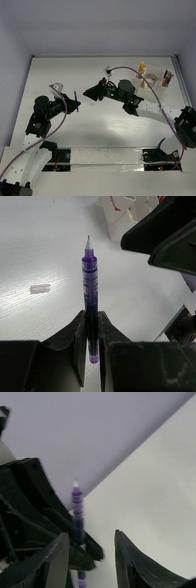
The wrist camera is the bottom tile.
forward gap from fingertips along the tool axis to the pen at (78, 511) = 4 cm
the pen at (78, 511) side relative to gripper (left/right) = left
